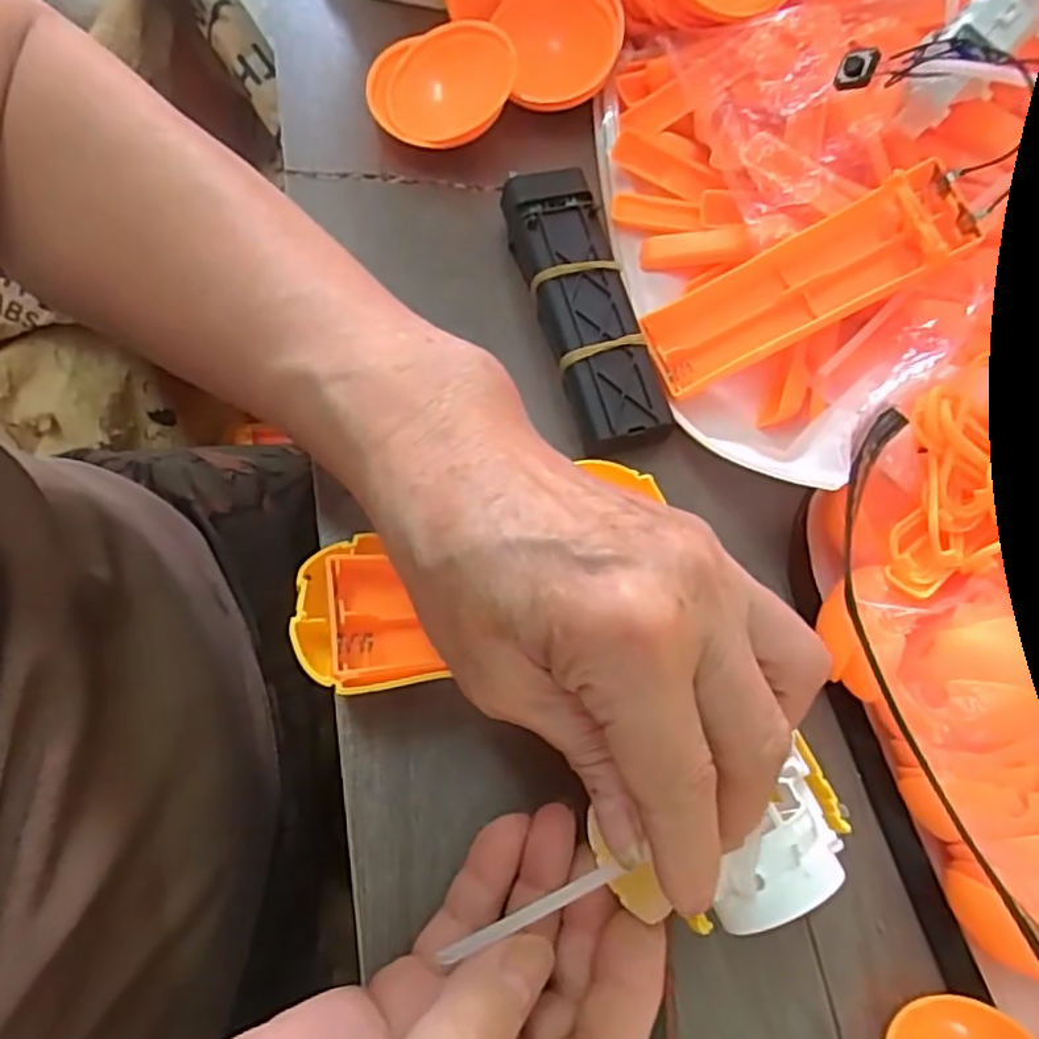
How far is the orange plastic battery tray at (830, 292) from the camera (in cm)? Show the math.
Endpoints: (658, 369), (959, 197)
Actual size: about 12.3 cm
Size in pixels = sqrt((959 - 658)^2 + (369 - 197)^2) = 347 px
Focal length: about 760 px
Depth = focal length * actual size / size in pixels = 760 * 12.3 / 347 = 26.9 cm
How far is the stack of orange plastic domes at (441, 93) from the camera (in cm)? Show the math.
Endpoints: (365, 84), (514, 84)
Actual size: about 6.1 cm
Size in pixels = 514 - 365 = 149 px
Depth = focal length * actual size / size in pixels = 760 * 6.1 / 149 = 31.1 cm
